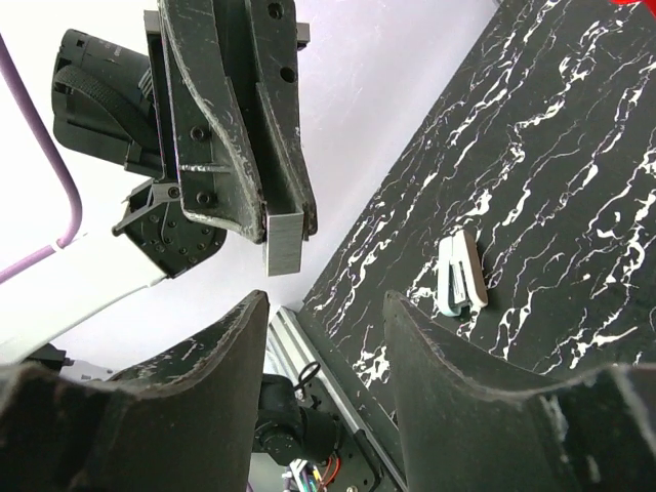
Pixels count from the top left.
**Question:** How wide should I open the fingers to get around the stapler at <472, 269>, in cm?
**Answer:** I'd put it at 5.2 cm.

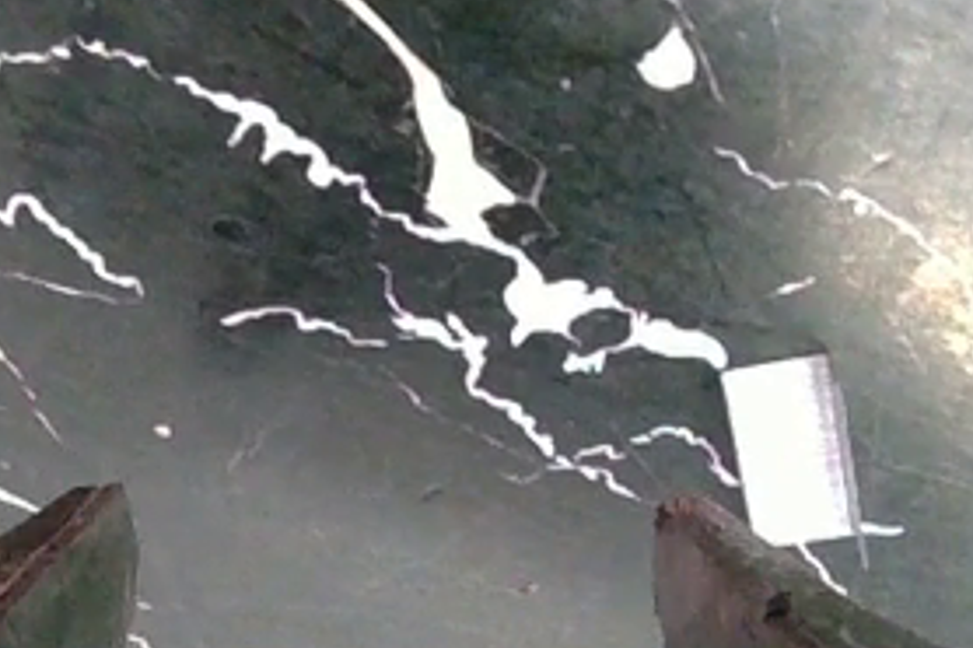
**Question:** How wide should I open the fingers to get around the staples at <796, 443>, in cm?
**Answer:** I'd put it at 1.3 cm.

